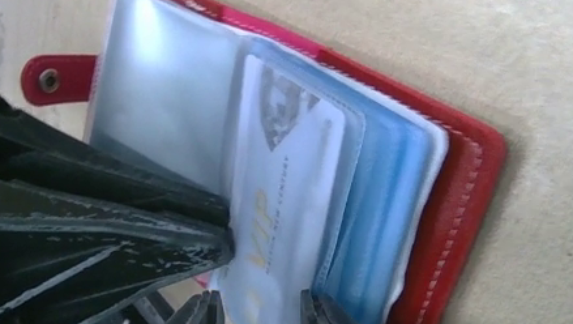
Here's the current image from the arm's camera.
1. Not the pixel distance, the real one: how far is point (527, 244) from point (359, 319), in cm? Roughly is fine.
5 centimeters
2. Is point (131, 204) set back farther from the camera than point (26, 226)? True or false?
true
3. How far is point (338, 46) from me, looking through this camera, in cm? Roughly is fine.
15 centimeters
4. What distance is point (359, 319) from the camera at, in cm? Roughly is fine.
14 centimeters
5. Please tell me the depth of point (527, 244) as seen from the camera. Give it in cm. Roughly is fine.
12 centimeters
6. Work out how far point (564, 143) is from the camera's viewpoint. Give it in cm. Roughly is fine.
11 centimeters
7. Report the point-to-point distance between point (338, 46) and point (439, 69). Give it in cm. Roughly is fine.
3 centimeters
